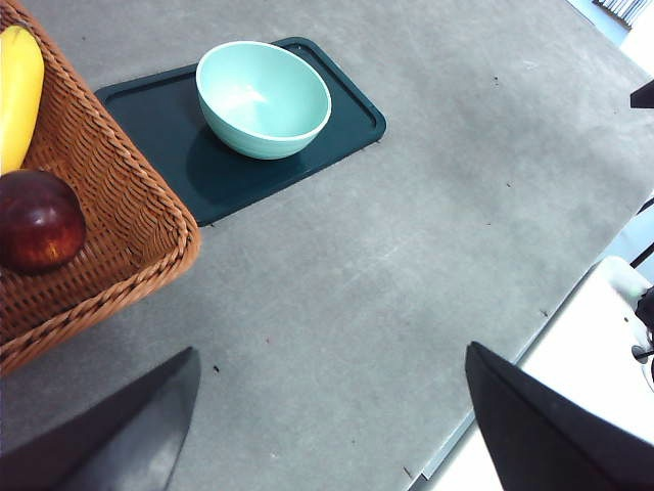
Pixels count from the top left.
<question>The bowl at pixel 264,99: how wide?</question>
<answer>12.1 centimeters</answer>
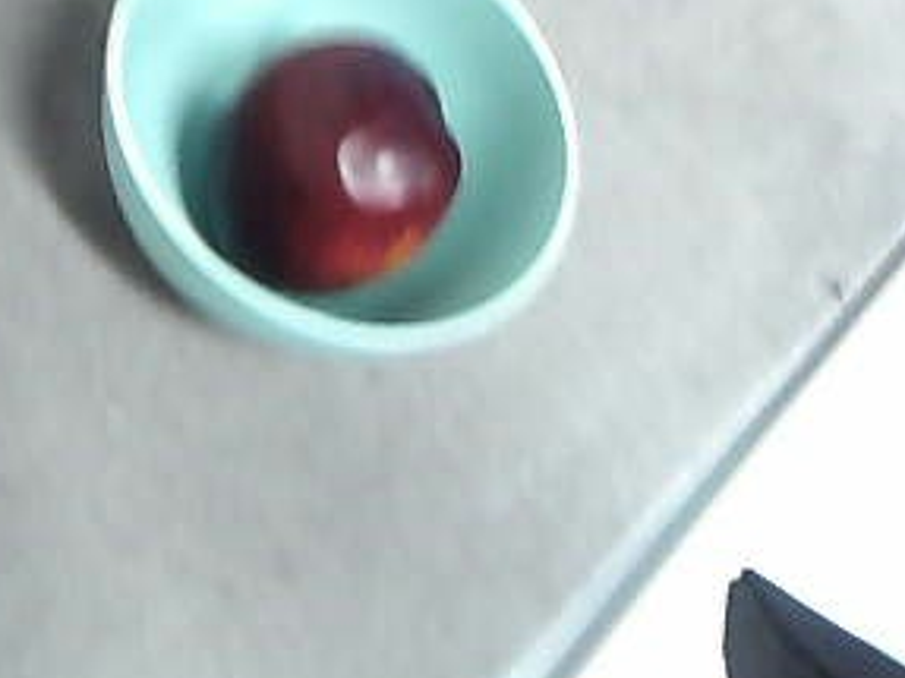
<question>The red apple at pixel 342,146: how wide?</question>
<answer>5.6 centimeters</answer>
